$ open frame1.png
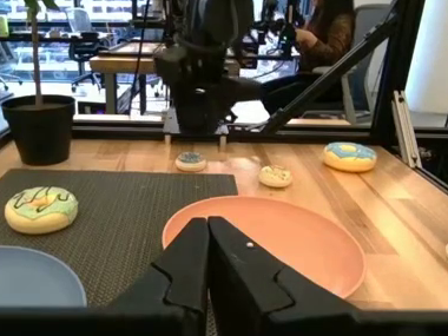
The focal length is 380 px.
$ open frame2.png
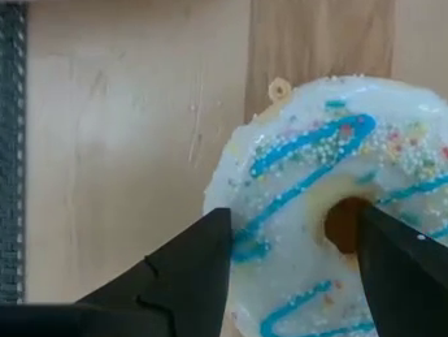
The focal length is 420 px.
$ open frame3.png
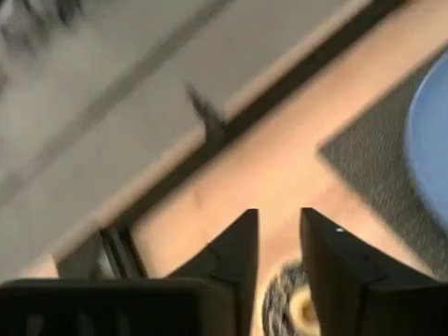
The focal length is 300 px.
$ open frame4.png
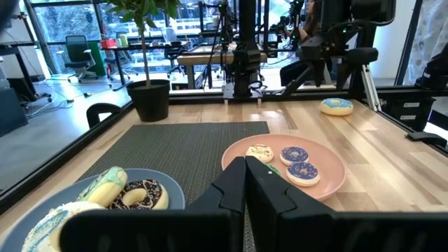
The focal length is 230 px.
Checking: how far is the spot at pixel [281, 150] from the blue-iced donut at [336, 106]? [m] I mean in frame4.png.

about 0.26 m

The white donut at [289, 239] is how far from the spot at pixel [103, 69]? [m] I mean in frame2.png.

about 0.07 m

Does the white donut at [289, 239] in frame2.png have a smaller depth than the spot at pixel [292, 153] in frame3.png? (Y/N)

Y

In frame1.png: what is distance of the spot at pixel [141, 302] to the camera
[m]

about 0.06 m

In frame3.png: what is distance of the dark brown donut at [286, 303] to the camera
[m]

about 0.21 m

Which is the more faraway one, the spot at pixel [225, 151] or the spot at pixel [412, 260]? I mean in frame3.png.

the spot at pixel [225, 151]

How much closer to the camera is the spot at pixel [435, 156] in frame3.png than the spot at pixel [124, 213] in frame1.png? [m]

0.26 m

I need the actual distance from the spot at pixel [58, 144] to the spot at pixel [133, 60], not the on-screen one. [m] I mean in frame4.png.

about 2.14 m

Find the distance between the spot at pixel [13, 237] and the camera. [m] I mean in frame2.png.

about 0.12 m

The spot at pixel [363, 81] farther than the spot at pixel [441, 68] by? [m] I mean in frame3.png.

about 0.05 m

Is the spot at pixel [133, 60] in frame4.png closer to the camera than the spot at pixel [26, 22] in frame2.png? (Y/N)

N

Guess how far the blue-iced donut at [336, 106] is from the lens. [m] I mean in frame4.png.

about 0.57 m

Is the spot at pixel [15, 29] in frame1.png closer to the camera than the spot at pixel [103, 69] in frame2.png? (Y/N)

N

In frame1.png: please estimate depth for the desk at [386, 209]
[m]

about 0.51 m

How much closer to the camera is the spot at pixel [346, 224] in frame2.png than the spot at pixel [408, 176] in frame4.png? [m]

0.24 m

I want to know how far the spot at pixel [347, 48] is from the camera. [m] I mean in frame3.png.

about 0.26 m

